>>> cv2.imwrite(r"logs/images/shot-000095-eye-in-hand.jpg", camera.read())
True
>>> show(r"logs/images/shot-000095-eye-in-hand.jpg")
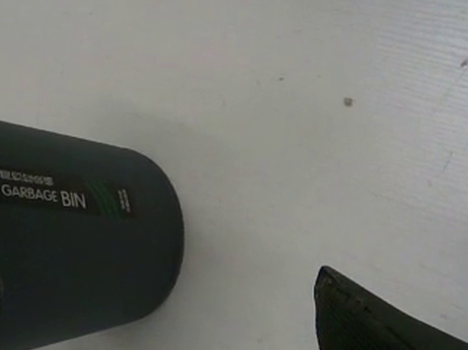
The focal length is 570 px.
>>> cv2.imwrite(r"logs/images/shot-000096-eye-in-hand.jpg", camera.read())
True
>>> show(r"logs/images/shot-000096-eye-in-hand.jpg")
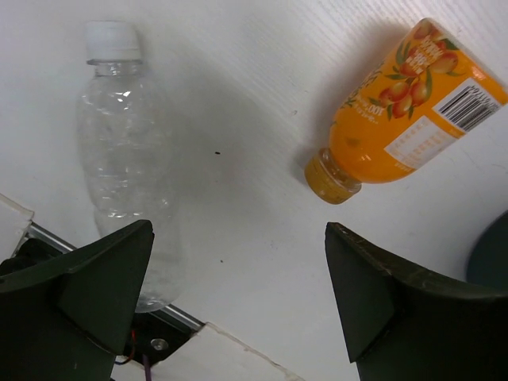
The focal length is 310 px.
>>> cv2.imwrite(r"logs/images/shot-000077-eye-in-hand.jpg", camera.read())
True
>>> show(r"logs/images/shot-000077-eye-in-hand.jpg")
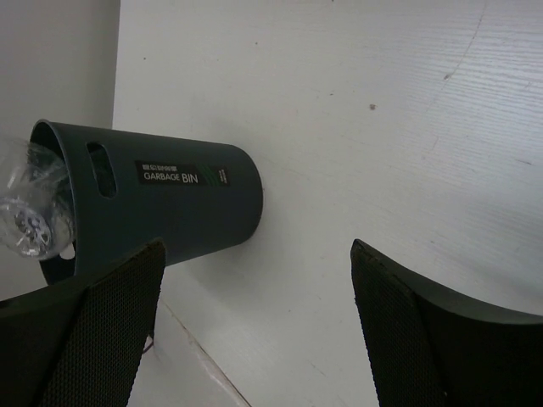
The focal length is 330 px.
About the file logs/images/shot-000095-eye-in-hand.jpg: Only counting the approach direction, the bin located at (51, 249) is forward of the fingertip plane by 12.3 cm.
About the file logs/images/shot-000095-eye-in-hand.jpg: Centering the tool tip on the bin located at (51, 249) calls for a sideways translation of 7.5 cm left.
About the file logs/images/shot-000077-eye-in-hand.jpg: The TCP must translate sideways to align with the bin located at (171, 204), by 9.4 cm left.
